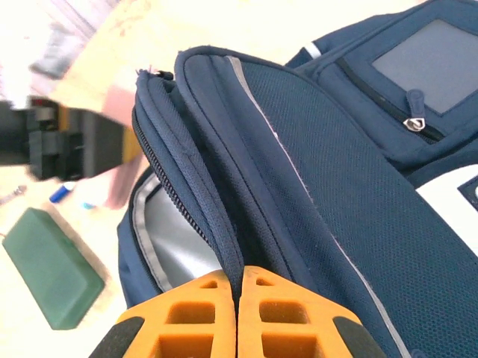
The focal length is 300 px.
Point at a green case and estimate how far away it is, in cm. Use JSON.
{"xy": [63, 283], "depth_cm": 36.2}
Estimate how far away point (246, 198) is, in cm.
11.3
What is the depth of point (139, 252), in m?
0.217
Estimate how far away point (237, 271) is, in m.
0.083
